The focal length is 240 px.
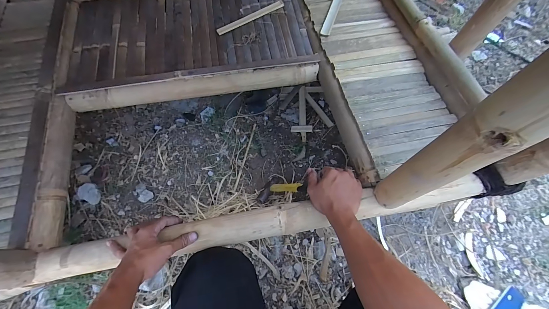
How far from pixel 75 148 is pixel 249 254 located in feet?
2.286

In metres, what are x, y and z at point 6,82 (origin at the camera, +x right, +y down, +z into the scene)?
(-0.715, -0.192, 0.640)

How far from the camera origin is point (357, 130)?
1.899 ft

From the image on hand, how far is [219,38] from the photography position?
2.400ft

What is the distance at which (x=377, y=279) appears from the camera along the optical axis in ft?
1.062

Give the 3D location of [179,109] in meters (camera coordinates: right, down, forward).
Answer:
(-0.365, -0.174, 0.927)

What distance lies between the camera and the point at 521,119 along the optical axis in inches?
8.32

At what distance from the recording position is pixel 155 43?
71.9cm

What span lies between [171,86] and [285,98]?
418mm

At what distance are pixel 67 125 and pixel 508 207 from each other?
126.8cm

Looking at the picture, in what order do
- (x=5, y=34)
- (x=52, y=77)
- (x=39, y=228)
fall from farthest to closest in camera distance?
(x=5, y=34) → (x=52, y=77) → (x=39, y=228)

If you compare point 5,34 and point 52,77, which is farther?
point 5,34

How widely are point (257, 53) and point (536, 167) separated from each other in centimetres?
67.8

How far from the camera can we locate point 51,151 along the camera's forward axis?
0.571 meters

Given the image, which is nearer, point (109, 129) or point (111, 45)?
point (111, 45)

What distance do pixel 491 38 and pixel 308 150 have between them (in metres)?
1.117

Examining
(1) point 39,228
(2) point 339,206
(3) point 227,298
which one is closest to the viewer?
(3) point 227,298

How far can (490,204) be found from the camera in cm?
73.2

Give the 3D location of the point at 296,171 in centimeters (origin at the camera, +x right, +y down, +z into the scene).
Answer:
(7.2, 5.8, 79.6)

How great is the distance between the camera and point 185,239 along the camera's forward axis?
465 millimetres

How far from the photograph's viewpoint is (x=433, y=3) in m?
1.195

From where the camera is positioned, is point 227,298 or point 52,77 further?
point 52,77

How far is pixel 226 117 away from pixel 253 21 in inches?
12.90
